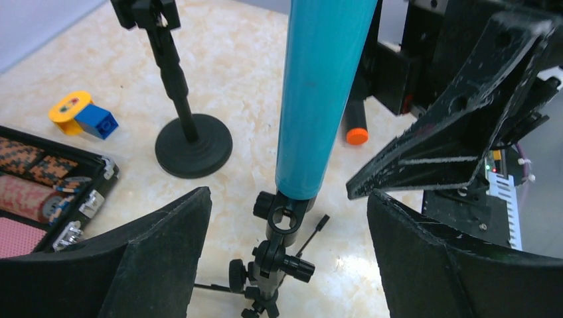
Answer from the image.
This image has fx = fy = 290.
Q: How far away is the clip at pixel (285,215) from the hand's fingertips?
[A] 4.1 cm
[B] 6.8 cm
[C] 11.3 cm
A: A
